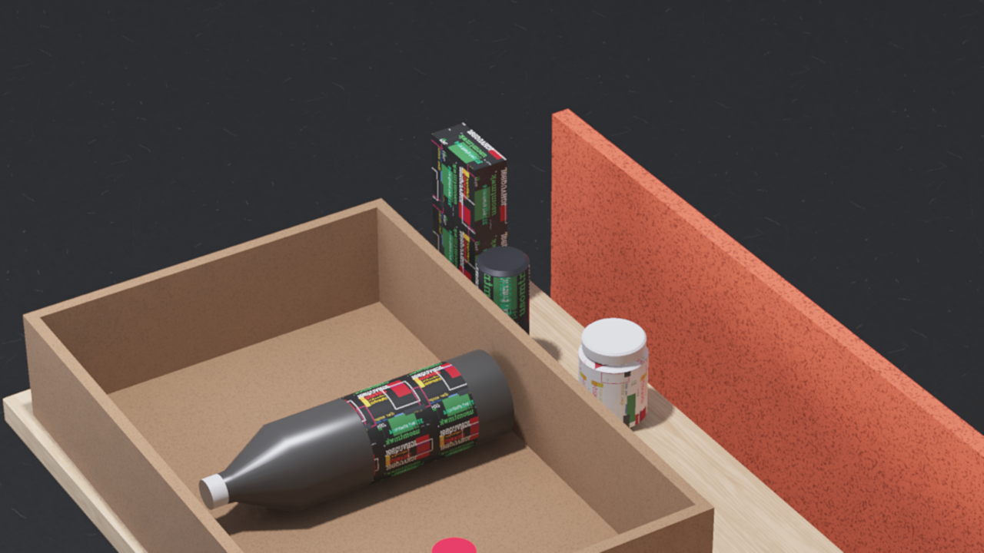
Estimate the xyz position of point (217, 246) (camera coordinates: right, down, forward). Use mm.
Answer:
(-394, -43, 4678)

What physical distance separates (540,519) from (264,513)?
0.263 metres

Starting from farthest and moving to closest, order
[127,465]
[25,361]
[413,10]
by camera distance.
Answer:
1. [413,10]
2. [25,361]
3. [127,465]

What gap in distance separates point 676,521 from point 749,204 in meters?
1.908

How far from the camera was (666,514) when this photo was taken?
117.00 inches

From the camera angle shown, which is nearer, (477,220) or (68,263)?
(477,220)

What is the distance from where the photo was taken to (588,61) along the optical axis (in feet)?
16.757

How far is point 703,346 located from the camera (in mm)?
3370

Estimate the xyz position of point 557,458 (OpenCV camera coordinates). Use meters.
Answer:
(0.063, 0.175, 3.133)

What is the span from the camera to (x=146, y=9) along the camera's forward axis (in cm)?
525.0

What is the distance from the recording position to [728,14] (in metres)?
5.229

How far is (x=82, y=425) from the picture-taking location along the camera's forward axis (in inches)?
122.38

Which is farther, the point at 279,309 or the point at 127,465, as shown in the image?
the point at 279,309

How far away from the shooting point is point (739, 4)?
5258mm

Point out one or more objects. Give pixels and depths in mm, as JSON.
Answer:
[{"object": "bottle", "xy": [368, 436], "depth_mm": 3076}, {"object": "jar", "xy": [616, 367], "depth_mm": 3162}]

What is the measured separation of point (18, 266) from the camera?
4637mm

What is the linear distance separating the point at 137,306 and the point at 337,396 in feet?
0.717

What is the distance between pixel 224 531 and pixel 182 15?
2.448 meters
